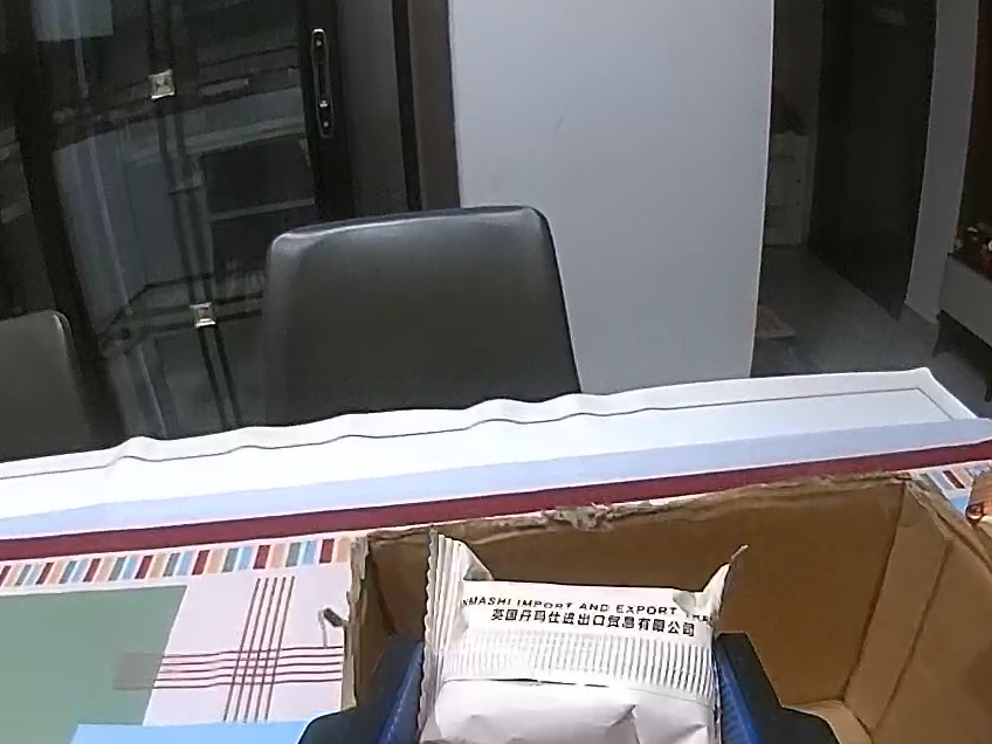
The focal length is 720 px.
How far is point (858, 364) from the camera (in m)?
2.341
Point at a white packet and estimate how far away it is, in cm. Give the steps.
Location: (551, 679)
Edge pixels: (423, 671), (718, 702)
Span in the image = sqrt((718 - 423)^2 + (702 - 671)^2) = 297 px
Real span: about 4.4 cm
Depth = focal length * real span / span in the image = 720 * 4.4 / 297 = 10.7 cm
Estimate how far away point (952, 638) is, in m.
0.263
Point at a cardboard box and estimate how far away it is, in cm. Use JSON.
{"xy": [876, 615], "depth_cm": 31.8}
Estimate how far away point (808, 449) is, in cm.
57.5
